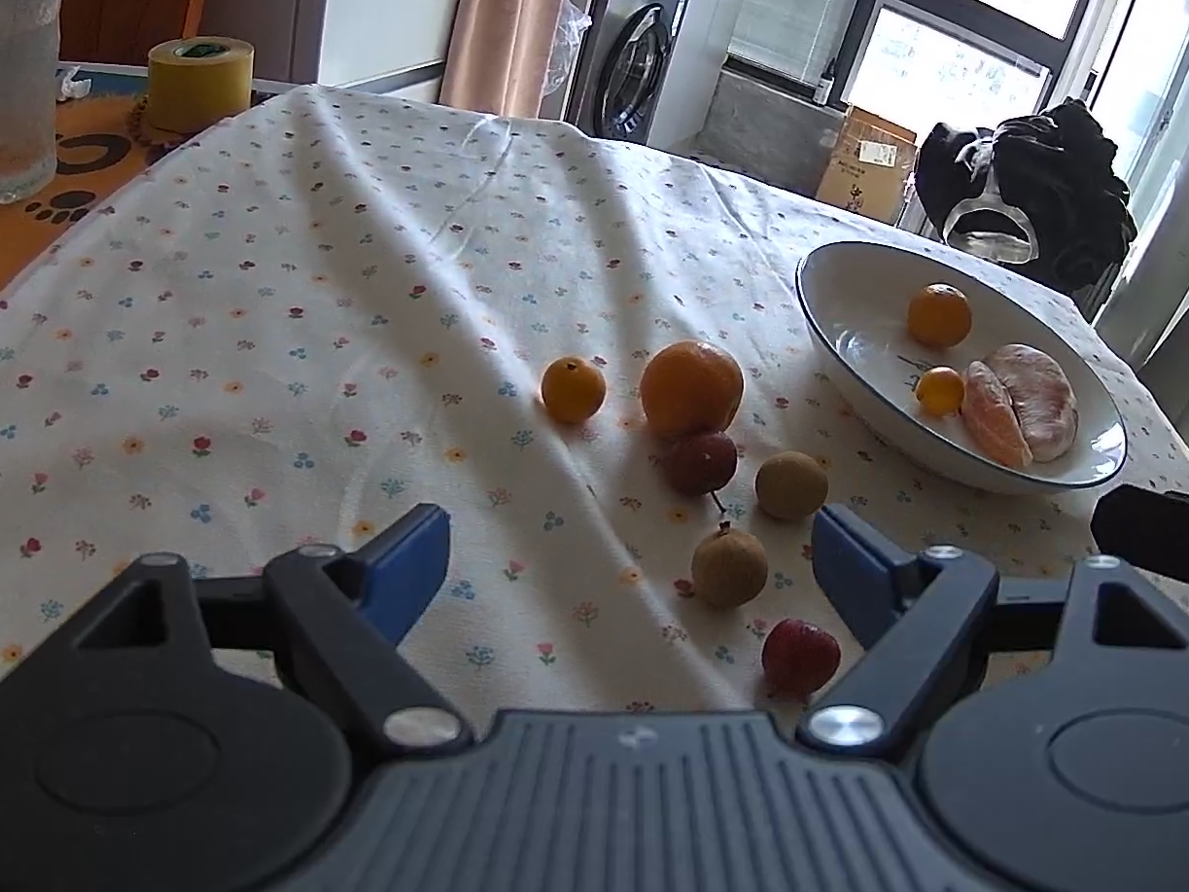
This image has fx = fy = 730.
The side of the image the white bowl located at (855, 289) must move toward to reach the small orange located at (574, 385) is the left.
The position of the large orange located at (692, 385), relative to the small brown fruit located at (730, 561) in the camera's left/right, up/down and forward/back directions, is 9 millimeters left, 53 millimeters up and 49 millimeters forward.
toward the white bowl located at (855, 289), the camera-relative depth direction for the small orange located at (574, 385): farther
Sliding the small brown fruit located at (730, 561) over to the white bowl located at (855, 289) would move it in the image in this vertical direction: up.
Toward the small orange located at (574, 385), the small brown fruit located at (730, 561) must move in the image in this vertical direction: up.
